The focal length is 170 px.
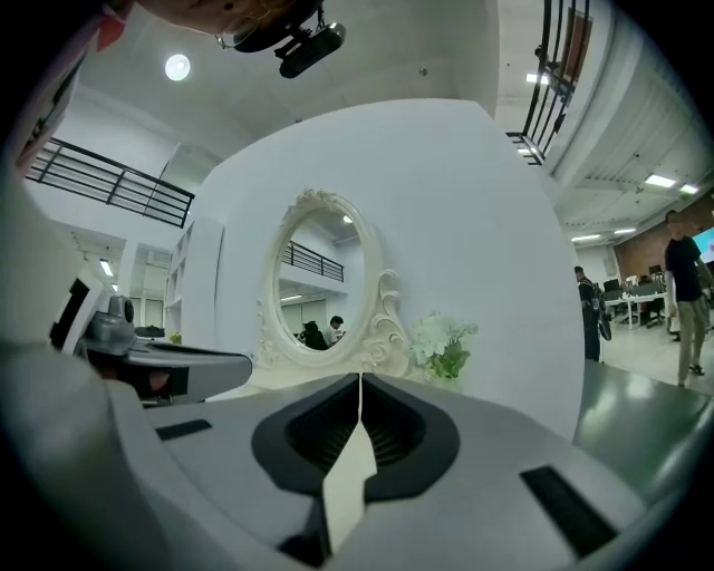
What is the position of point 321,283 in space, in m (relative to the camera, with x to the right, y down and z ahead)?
(-0.150, -0.011, 0.643)

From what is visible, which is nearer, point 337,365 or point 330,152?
point 337,365

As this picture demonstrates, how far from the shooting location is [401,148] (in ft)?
1.91

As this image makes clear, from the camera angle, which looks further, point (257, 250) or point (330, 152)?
point (257, 250)

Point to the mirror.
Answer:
[322, 279]

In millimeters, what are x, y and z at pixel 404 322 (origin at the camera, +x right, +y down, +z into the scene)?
(128, 106, 477)

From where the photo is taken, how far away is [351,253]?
599mm

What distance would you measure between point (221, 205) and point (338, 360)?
181.0 cm

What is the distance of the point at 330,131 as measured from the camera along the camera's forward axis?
0.78 meters

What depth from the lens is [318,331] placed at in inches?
23.96

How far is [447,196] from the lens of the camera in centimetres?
48.6

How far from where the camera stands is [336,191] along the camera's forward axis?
668mm

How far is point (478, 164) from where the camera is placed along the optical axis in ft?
1.51

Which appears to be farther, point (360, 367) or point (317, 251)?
point (317, 251)

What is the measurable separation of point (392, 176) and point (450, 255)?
1.248ft

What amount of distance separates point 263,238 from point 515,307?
3.669 ft

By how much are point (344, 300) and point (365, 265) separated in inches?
6.19

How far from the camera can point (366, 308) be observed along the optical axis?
47.9 centimetres
